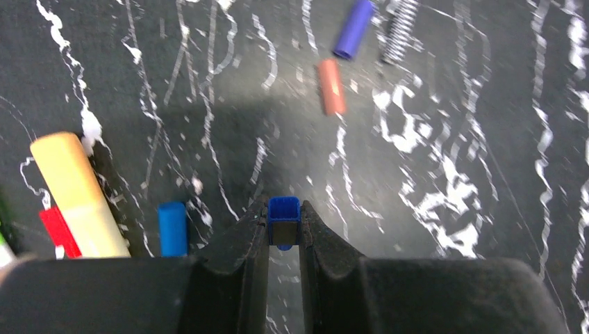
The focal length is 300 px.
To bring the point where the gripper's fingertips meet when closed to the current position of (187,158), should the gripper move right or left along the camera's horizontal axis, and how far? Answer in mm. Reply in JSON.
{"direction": "left", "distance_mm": 59}

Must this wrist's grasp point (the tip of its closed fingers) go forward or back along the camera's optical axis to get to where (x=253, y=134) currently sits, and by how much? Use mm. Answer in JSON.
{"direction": "forward", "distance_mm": 32}

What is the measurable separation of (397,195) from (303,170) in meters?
0.064

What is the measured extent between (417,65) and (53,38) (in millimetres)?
209

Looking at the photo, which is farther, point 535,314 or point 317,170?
point 317,170

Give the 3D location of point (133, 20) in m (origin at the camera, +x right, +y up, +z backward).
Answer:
(-0.086, 0.083, -0.165)

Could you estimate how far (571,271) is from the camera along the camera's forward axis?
8.45 inches

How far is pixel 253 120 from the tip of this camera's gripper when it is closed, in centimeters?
5.9

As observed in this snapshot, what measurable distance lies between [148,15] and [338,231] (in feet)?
0.558

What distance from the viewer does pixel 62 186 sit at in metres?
0.162

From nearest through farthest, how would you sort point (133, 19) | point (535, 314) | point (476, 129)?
point (535, 314), point (133, 19), point (476, 129)

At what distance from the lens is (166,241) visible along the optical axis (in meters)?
0.174

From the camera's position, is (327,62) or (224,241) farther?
(327,62)

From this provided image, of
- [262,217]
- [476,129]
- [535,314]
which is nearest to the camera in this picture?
[535,314]

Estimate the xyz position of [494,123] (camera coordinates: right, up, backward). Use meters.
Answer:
(0.131, 0.030, -0.190)

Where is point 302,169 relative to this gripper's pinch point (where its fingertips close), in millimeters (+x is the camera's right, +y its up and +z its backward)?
(11, 18, -38)

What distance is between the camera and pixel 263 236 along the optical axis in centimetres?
9.8

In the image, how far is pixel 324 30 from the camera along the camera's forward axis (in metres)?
0.173

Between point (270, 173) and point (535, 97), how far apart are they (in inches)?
6.91

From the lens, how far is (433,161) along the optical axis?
7.56 inches

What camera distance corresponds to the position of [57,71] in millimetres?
167

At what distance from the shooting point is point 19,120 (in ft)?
0.559

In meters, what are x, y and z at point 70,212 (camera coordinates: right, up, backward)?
(-0.122, -0.024, -0.166)

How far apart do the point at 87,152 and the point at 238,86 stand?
9.8cm

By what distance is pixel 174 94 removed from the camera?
17.4cm

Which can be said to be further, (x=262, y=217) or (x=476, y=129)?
(x=476, y=129)

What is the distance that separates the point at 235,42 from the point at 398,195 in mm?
138
